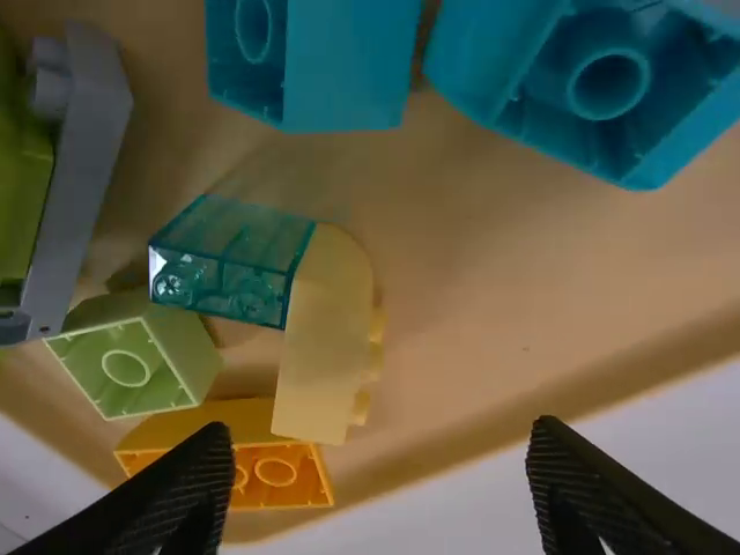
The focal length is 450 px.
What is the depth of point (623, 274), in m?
0.124
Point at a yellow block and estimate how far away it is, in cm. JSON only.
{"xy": [332, 353], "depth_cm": 10.3}
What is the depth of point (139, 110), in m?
0.111
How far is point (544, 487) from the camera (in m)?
0.087
